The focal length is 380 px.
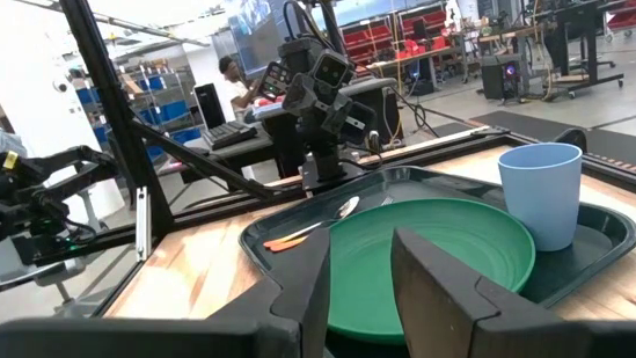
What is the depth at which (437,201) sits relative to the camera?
500mm

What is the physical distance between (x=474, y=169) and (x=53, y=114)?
3.84 meters

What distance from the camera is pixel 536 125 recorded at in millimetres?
3274

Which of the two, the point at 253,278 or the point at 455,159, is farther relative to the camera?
the point at 455,159

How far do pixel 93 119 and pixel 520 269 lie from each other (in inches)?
166.68

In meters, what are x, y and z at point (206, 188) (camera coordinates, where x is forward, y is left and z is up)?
(0.971, 0.286, -0.024)

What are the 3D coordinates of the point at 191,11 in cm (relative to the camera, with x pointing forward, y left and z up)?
(449.1, 150.9, 201.1)

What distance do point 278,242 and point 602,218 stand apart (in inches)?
17.21

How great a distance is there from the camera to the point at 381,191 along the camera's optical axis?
71.1 cm

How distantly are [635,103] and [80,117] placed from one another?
5.04 meters

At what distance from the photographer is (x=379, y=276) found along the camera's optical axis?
1.419ft

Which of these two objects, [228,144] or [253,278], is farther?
[228,144]

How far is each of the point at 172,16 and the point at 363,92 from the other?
3996mm

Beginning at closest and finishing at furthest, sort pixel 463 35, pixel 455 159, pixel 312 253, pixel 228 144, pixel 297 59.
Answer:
pixel 312 253, pixel 297 59, pixel 455 159, pixel 228 144, pixel 463 35

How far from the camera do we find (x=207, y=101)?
7.487 feet

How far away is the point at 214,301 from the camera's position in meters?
0.51

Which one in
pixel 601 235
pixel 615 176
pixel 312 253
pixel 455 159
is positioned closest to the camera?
pixel 312 253

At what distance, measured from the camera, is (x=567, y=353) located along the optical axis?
0.124 feet

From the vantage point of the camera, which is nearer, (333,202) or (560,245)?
(560,245)

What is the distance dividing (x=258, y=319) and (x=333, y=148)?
710mm

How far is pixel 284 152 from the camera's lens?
126.8 cm

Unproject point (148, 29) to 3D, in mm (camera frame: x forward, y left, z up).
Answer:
(4330, 1947, 1723)

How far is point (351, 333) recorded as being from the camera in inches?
12.58
